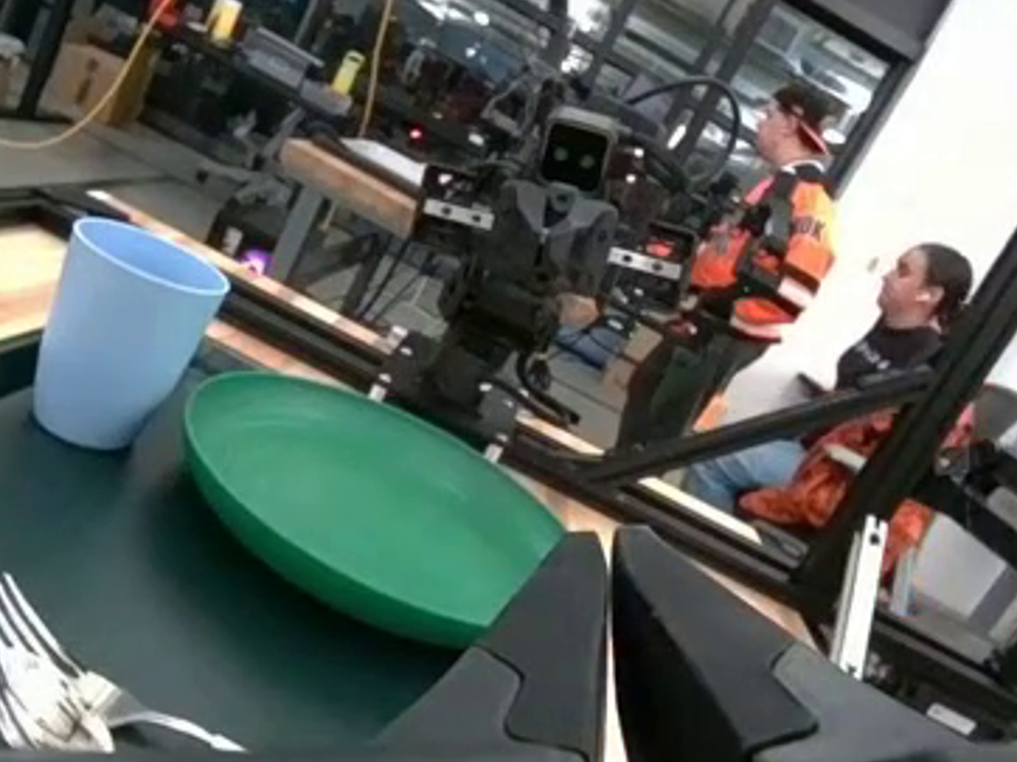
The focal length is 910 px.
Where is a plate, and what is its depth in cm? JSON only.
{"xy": [358, 499], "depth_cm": 54.5}
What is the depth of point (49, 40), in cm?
382.2
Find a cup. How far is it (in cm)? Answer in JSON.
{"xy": [139, 291], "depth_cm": 41.6}
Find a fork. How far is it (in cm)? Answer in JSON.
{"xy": [108, 701], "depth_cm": 30.7}
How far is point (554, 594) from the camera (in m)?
0.085
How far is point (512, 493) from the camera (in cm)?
59.9
